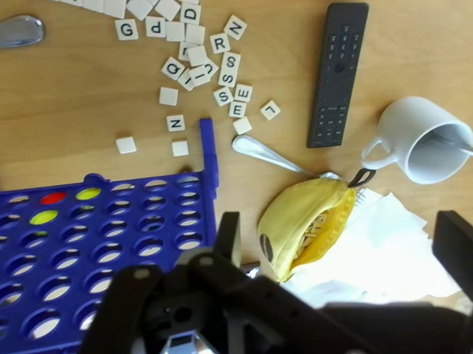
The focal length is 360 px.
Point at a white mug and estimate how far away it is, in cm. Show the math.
Pixel: (401, 125)
Endpoints: (378, 124), (461, 167)
Span in pixels = √((461 − 378)² + (167 − 124)²) = 93 px
Actual span ≈ 11.1 cm
Depth = focal length × actual span / span in pixels = 360 × 11.1 / 93 = 43.0 cm
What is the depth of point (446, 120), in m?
0.393
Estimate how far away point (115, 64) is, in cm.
39.0
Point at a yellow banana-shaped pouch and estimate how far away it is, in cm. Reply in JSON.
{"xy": [293, 206], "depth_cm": 51.5}
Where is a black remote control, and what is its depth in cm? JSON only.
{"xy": [339, 75], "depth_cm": 42.1}
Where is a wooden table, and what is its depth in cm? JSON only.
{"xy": [281, 54], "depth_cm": 41.7}
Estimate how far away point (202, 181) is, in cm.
41.8
